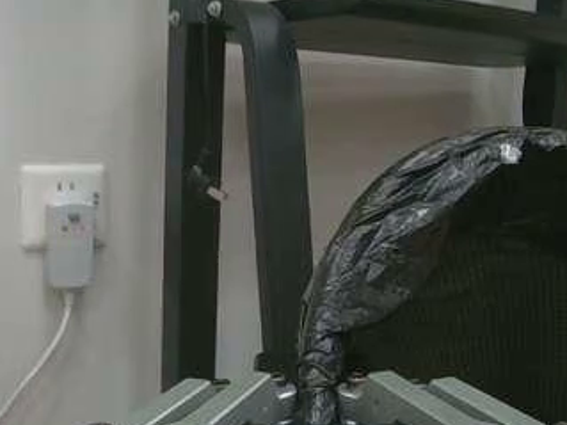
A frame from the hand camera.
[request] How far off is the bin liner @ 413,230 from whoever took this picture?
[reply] Looks like 19.7 cm.
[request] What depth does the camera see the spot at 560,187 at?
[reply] Approximately 26.6 cm.
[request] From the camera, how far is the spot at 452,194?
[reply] About 20.7 cm.
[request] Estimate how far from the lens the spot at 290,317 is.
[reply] 51.5 cm from the camera.
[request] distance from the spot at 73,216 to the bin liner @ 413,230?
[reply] Somewhere around 54.5 cm.
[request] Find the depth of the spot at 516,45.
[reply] 66.2 cm or so.
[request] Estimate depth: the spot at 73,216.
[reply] I'd estimate 68.4 cm.
